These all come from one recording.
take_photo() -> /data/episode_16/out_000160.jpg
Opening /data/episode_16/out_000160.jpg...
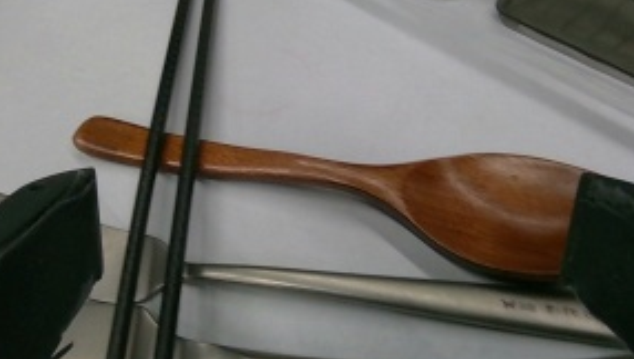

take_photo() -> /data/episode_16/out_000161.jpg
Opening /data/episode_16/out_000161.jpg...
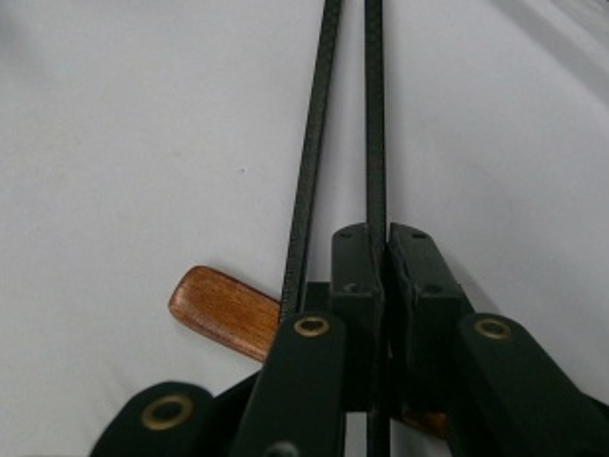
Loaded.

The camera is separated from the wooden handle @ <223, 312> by 10.8cm.
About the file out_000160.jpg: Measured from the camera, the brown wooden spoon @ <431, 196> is 14.6cm away.
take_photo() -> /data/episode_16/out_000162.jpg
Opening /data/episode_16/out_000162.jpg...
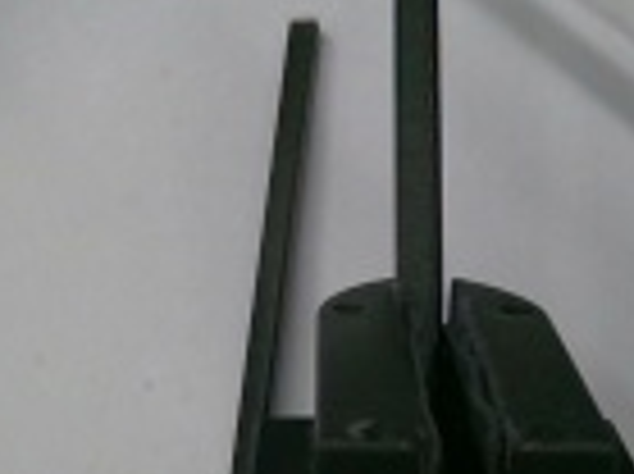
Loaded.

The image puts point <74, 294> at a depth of 18.8cm.
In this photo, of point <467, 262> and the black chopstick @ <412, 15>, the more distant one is point <467, 262>.
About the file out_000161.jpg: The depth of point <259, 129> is 13.5cm.
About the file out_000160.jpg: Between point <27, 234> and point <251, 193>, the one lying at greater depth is point <251, 193>.
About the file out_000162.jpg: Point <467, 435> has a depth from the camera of 8.0cm.
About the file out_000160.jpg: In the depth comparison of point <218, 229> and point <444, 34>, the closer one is point <218, 229>.
